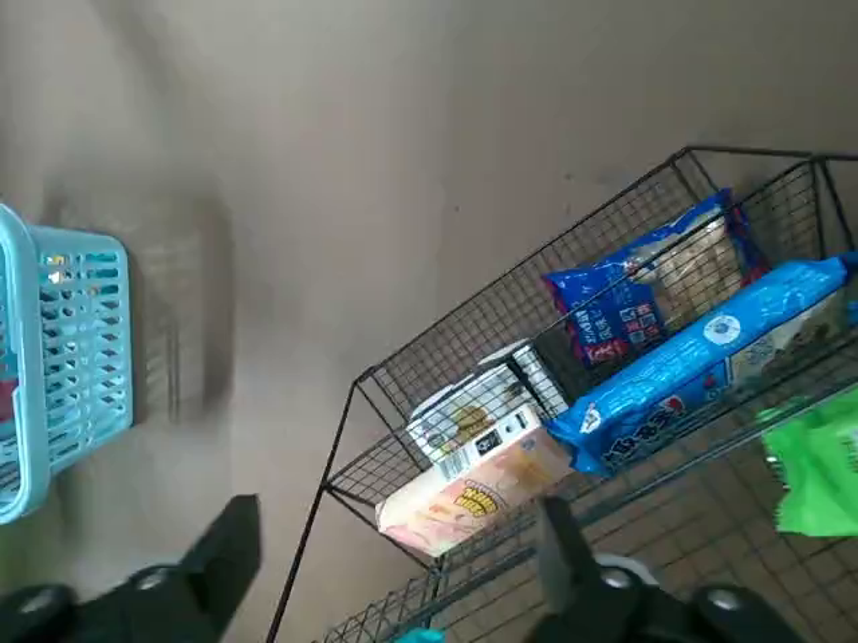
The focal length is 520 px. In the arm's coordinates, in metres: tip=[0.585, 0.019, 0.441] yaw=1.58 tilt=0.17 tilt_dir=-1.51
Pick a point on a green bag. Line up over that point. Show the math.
Green bag: pixel (814, 445)
Where the gripper would land: (492, 324)
Gap right in the image ~ 0.136 m
Gap up in the image ~ 0.008 m, after correcting for the viewing angle (in raw pixels, the point is below the landing spot)
Image right, in the arm's axes = (cos(yaw), sin(yaw)) = (cos(1.58), sin(1.58)) = (-0.009, 1.000)
Image up, in the arm's axes = (-sin(yaw), cos(yaw)) = (-1.000, -0.009)
Move = gap right * image right + gap up * image up = 0.136 * (-0.009, 1.000) + 0.008 * (-1.000, -0.009) = (-0.009, 0.136) m
New position = tip + move = (0.585, 0.019) + (-0.009, 0.136) = (0.576, 0.155) m
Length of the move = sqrt((-0.009)**2 + 0.136**2) = 0.136 m
Lined up already (within 0.02 m)? 0.136 >= 0.02, so no
